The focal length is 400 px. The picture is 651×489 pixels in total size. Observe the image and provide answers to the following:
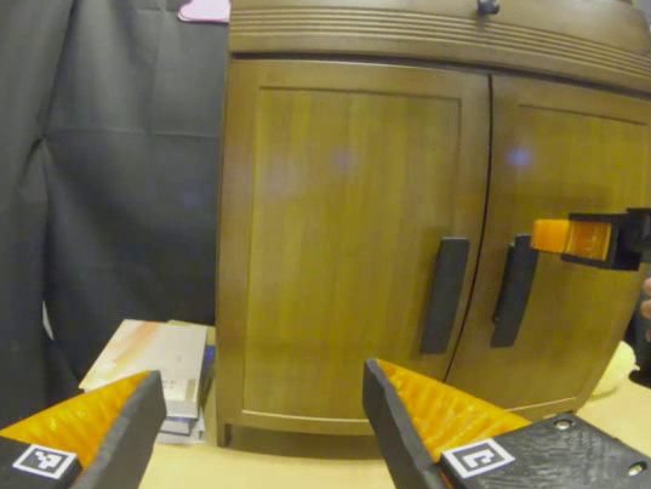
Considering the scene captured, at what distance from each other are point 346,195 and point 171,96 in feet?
2.443

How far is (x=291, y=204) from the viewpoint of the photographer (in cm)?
41.3

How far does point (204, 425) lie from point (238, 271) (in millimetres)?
325

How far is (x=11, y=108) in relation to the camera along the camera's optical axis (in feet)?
2.210

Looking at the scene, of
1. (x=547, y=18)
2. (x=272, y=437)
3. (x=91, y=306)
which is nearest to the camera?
(x=547, y=18)

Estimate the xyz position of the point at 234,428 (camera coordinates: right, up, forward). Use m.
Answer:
(-0.128, -0.342, 0.548)

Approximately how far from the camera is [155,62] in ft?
2.845

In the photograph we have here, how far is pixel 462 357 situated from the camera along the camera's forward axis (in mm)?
460

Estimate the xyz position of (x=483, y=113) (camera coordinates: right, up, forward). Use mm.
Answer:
(184, 157, 391)

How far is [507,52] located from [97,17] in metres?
1.134

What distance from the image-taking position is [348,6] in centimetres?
36.5

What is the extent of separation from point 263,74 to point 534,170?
0.337m

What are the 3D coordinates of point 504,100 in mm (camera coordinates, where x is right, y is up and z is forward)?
(215, 175, 387)

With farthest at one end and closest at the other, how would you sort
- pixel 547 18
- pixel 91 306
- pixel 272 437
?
pixel 91 306 > pixel 272 437 > pixel 547 18

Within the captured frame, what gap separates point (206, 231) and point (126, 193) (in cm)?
22.8

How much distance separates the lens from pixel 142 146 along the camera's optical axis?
83.6 cm

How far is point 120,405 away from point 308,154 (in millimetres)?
342

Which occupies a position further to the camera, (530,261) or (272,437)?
(272,437)

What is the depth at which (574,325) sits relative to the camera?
0.453 metres

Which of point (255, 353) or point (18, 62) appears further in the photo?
point (18, 62)

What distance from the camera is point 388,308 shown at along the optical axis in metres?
0.443

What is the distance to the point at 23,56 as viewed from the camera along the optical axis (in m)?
0.660
